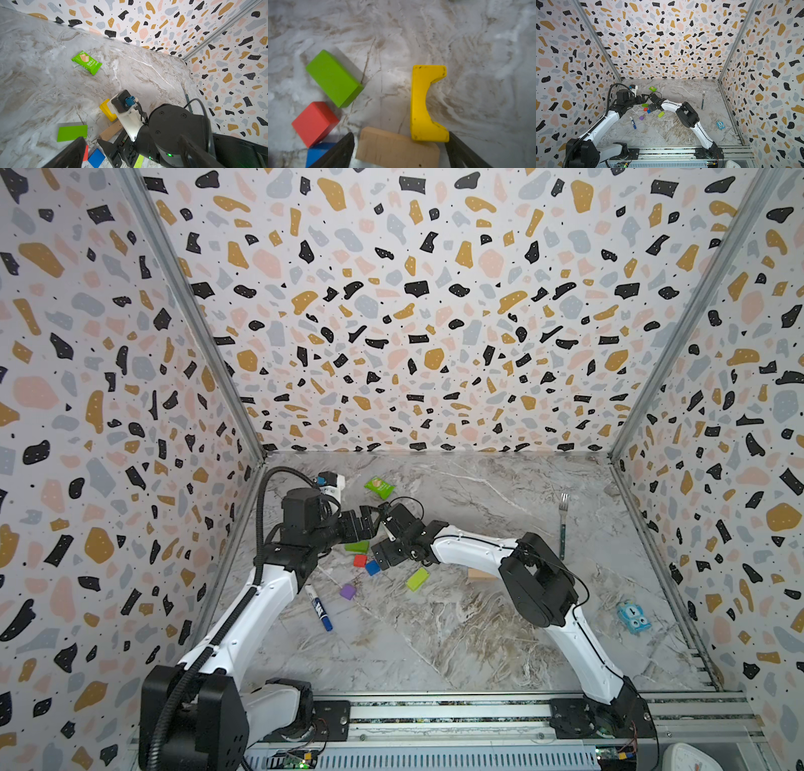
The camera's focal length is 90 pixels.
how do i move the hand so it points straight at the cropped tan bar at (397, 150), left/right and up/down
Measure in cm. Just the number. Count right and down as positive.
(-0.2, +0.4)
Depth estimate for the cropped tan bar at (397, 150), please. Measure in cm. Just the number.
8.8
